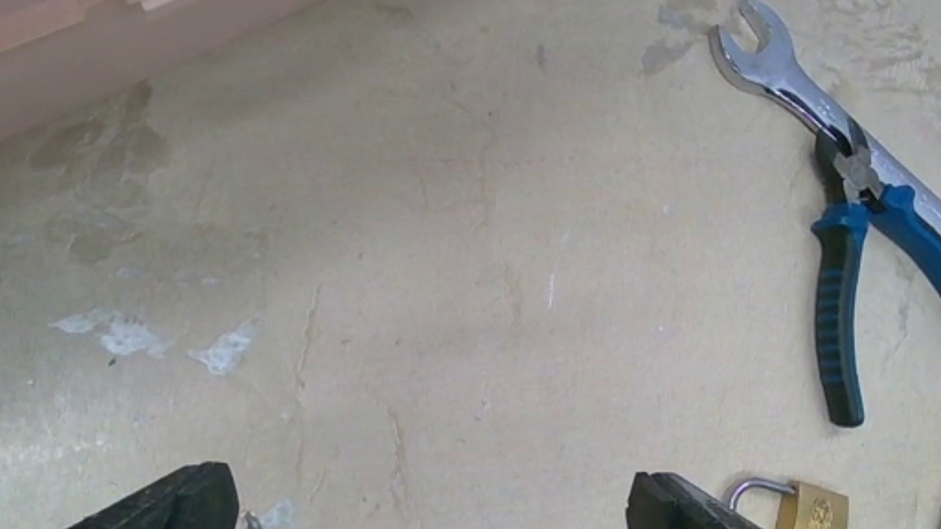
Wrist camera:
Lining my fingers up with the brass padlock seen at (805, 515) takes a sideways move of 167 mm to the right.
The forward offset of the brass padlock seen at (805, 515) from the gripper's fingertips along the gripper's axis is 112 mm.
